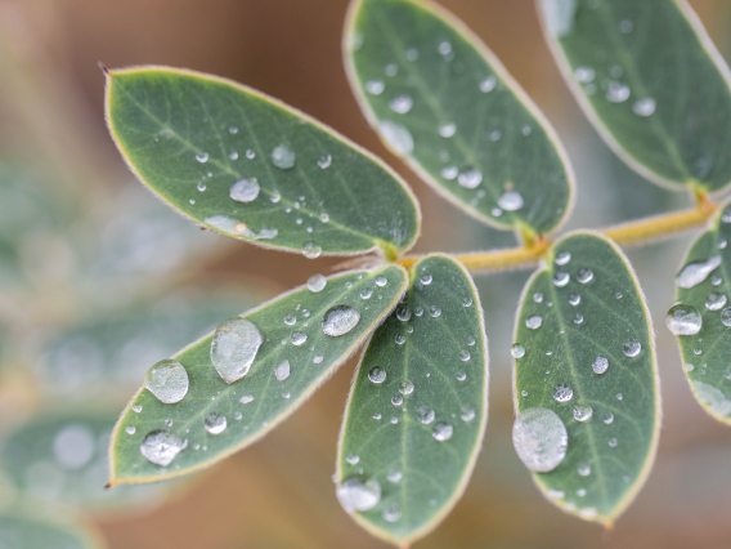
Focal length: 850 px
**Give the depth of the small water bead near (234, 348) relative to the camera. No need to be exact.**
4 cm.

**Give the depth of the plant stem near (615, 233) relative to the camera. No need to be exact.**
5 cm.

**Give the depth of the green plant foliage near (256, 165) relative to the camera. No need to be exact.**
4 cm.

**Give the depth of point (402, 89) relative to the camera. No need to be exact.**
5 cm.

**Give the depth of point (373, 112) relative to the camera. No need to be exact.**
5 cm.

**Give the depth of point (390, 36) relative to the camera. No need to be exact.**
5 cm.

